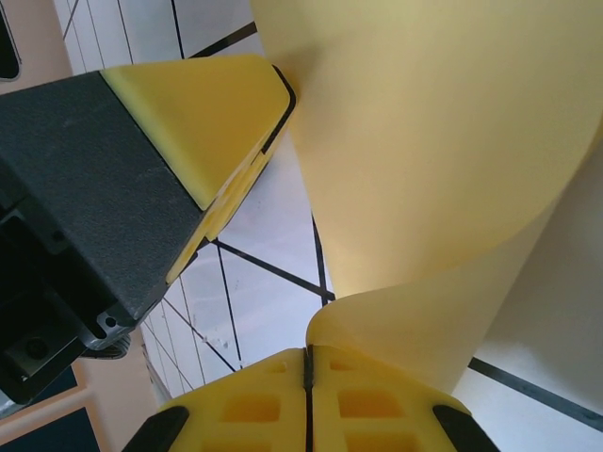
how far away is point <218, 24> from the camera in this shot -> 6 inches
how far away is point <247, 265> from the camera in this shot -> 8 inches
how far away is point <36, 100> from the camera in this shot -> 3 inches
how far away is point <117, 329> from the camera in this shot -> 4 inches
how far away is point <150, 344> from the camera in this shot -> 23 inches
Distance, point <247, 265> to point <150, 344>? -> 18 inches
